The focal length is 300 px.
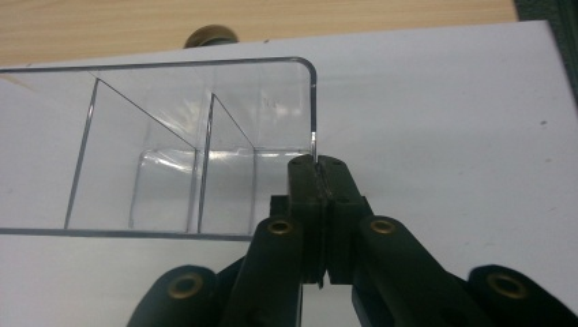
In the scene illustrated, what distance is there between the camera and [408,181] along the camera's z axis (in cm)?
18.6

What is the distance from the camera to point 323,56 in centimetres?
22.1

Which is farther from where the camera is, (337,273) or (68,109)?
(68,109)

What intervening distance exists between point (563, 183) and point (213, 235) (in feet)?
0.715

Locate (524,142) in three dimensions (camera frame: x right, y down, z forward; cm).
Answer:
(14.8, -1.3, 18.5)

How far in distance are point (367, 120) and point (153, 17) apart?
218mm

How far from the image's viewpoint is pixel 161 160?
0.215 m

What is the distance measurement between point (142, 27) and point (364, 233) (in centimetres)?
28.4

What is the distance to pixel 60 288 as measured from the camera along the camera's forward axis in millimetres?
197

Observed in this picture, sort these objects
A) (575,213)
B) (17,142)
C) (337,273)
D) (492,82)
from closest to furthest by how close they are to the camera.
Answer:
(337,273), (575,213), (492,82), (17,142)

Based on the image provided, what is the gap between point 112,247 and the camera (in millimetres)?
201

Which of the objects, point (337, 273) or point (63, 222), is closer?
point (337, 273)

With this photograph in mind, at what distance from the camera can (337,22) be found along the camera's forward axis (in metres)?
0.243

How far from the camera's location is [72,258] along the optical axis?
20.2 cm

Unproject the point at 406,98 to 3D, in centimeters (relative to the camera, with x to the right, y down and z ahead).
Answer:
(8.0, -4.4, 20.1)

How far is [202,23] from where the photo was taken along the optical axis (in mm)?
258

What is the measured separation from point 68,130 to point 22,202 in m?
0.062
